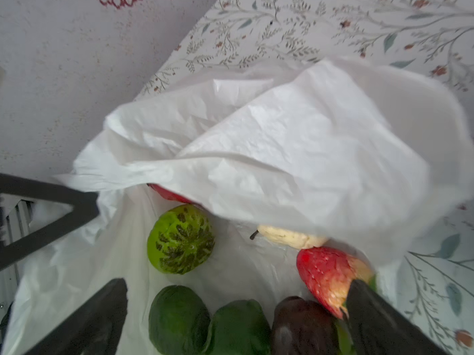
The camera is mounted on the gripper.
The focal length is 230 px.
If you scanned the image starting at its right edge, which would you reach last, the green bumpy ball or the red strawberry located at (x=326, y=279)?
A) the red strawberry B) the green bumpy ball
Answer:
B)
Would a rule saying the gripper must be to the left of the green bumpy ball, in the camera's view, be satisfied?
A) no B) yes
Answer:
A)
